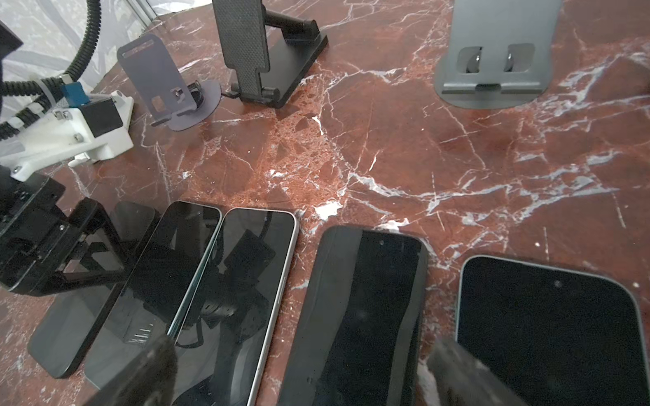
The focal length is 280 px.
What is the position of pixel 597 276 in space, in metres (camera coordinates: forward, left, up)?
(0.153, -0.134, -0.033)

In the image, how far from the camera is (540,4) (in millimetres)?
177

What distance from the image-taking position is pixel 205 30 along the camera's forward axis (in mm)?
458

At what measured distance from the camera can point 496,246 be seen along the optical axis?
0.592 feet

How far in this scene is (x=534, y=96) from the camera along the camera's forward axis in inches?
8.69

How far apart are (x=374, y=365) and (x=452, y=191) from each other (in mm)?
118

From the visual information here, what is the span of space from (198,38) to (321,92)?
0.309 m

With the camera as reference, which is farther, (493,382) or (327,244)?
(327,244)

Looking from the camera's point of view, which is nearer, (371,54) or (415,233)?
(415,233)

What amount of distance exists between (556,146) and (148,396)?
0.253 metres

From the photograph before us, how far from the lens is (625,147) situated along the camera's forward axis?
0.188 metres

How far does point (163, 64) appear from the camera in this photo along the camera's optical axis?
0.287m

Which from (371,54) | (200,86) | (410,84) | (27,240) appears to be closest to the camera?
(27,240)

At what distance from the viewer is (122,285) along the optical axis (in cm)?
24.4

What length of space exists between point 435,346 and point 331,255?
107 mm

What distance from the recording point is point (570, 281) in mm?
155

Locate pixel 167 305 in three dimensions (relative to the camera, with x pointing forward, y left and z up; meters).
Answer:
(0.217, 0.128, -0.077)
